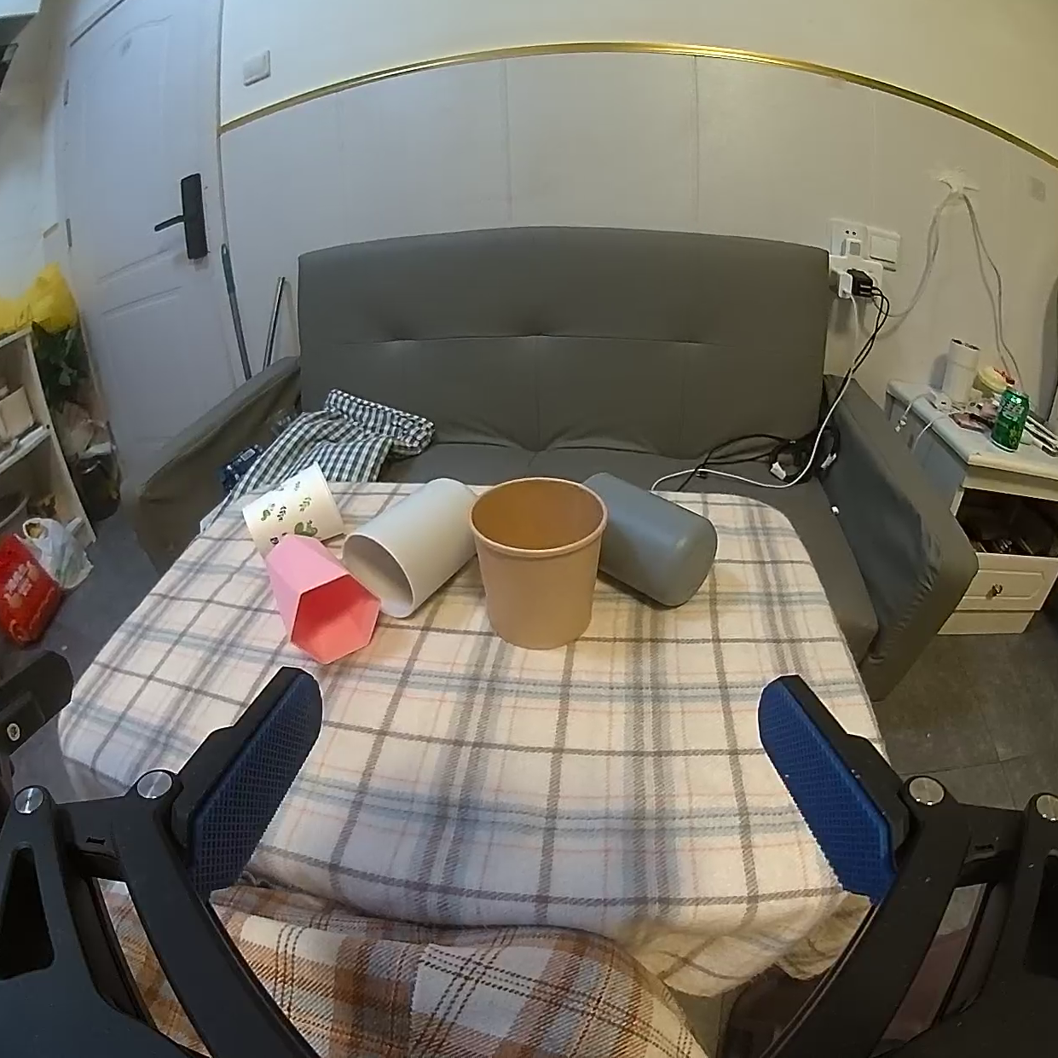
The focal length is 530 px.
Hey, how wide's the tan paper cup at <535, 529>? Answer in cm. 7.2 cm
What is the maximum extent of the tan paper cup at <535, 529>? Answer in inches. 4.5 in
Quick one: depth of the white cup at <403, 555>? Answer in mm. 336 mm
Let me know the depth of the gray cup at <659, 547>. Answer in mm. 348 mm
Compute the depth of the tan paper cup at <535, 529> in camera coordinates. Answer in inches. 14.4 in
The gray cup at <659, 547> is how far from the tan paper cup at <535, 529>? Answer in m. 0.086 m
